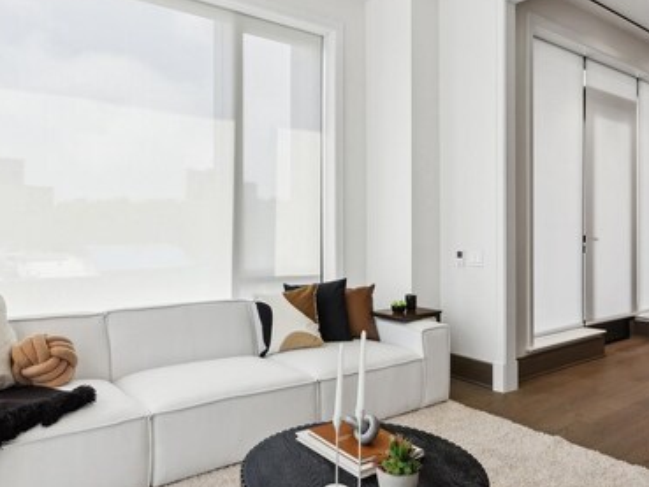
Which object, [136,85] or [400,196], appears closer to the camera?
[136,85]

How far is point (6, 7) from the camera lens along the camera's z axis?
3.03 meters

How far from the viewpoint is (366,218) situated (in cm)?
447

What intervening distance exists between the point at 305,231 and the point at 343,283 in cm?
72

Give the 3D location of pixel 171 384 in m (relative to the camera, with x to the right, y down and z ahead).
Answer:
(-0.77, 0.70, 2.67)

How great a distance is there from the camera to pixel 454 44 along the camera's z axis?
423cm

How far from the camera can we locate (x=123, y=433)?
2.32 metres

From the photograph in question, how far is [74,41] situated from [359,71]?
2.17 meters

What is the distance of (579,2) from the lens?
472cm

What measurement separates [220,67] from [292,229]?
4.25 feet

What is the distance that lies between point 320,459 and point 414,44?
10.8ft

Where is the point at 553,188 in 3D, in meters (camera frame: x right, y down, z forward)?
(2.09, -0.50, 4.92)

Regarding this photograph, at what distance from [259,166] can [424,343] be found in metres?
1.77

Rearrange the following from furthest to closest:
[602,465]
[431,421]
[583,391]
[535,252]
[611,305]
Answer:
1. [611,305]
2. [535,252]
3. [583,391]
4. [431,421]
5. [602,465]

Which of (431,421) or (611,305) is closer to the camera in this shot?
(431,421)

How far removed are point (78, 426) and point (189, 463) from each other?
1.83ft

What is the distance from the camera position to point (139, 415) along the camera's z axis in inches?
93.7

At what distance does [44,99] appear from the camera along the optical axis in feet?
10.3

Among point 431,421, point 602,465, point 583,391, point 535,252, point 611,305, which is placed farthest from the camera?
point 611,305

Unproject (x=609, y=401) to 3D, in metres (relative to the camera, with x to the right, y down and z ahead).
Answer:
(1.94, 1.08, 3.66)

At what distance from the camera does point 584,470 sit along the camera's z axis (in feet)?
8.53

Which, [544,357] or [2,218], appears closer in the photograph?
[2,218]

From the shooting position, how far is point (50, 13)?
3.18m
